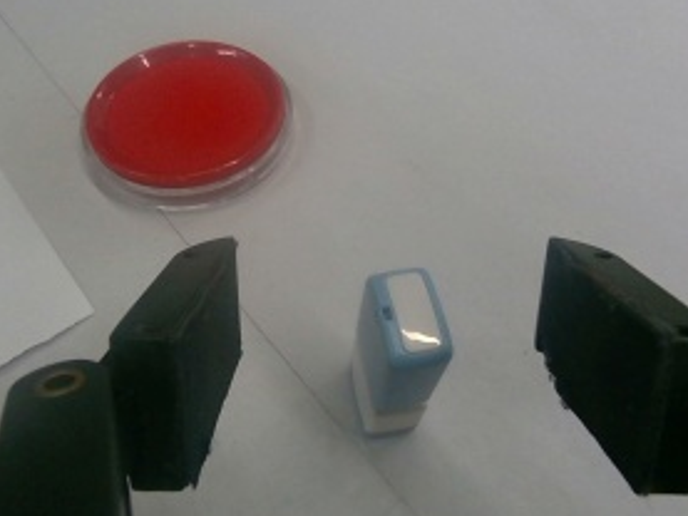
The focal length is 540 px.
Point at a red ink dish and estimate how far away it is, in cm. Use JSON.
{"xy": [187, 105], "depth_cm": 20.9}
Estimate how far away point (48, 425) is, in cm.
5.9
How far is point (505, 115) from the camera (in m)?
0.23
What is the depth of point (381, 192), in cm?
20.5
